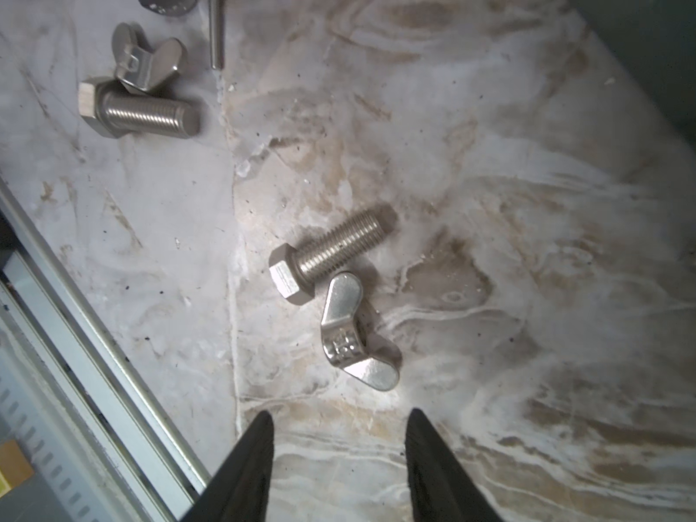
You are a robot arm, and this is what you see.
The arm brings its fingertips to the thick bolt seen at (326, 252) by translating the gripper 5 mm left, 33 mm up and 51 mm forward.
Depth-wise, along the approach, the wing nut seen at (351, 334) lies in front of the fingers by 38 mm.
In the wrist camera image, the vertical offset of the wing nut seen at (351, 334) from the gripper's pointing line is 3 mm up.
